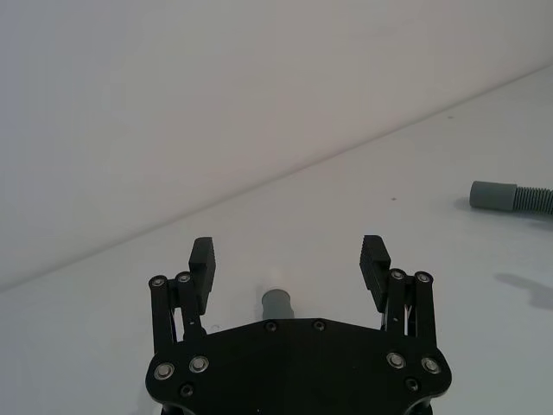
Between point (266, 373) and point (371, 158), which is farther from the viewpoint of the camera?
point (371, 158)

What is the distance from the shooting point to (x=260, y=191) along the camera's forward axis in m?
0.496

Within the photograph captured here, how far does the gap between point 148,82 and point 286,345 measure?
35.7 cm

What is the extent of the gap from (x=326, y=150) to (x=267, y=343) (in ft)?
1.471

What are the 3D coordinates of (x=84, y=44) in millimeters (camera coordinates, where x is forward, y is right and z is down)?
(336, -192, -163)

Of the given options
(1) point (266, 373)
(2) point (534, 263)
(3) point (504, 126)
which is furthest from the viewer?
(3) point (504, 126)

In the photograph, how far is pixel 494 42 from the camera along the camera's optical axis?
0.607 meters

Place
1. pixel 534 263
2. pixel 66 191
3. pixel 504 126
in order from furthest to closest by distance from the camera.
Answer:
pixel 504 126, pixel 66 191, pixel 534 263

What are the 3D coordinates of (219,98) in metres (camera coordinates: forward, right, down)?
(0.419, -0.070, -0.135)

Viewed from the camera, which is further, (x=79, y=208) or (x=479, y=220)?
(x=79, y=208)

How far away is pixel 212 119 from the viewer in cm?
42.9

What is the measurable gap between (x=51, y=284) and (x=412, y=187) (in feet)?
1.489

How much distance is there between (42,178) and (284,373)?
395 mm

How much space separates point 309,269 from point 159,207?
0.777 feet

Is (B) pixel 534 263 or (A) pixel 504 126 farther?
(A) pixel 504 126

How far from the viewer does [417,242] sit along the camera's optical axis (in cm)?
32.2

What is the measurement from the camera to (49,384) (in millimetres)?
295

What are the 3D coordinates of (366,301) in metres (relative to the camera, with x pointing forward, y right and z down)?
(0.289, 0.077, 0.079)

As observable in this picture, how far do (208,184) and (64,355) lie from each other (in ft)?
0.838

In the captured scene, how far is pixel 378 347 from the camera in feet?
0.355

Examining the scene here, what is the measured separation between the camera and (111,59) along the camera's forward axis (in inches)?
13.85

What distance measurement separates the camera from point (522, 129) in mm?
464

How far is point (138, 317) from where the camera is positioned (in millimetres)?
338
